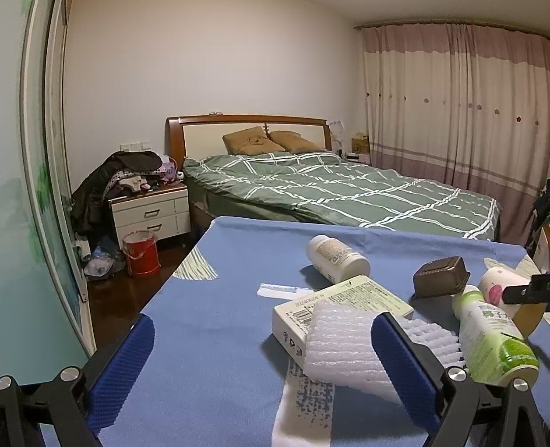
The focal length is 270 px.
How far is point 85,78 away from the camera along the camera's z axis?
59.32 inches

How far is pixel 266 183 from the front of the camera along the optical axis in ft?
5.36

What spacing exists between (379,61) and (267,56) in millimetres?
1579

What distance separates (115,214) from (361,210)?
1523 millimetres

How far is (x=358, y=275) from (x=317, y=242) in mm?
73

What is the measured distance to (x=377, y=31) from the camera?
2776mm

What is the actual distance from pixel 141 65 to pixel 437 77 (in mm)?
3073

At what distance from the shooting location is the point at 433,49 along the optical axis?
7.487ft

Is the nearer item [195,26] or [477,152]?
[195,26]

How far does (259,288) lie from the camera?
30.8 centimetres

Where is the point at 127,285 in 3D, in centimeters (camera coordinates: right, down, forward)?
(-96.4, 39.4, 154.5)

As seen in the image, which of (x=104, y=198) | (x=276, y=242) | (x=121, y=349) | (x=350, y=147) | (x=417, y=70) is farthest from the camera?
(x=350, y=147)

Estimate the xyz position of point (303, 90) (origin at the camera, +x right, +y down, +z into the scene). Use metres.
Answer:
(0.334, -1.507, 2.796)

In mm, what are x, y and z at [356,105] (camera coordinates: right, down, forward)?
(1134, -1630, 3359)

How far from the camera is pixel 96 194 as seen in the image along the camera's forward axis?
5.190ft

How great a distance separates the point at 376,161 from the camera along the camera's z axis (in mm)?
3292

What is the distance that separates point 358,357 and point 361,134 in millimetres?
3727

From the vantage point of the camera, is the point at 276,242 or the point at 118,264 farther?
the point at 118,264

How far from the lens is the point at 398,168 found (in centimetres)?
307.5

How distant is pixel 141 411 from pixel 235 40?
2.81 meters

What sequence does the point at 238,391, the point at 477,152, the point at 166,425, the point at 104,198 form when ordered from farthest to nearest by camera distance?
1. the point at 477,152
2. the point at 104,198
3. the point at 238,391
4. the point at 166,425

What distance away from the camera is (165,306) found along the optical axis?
0.26 m

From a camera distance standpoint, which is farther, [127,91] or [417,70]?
[417,70]
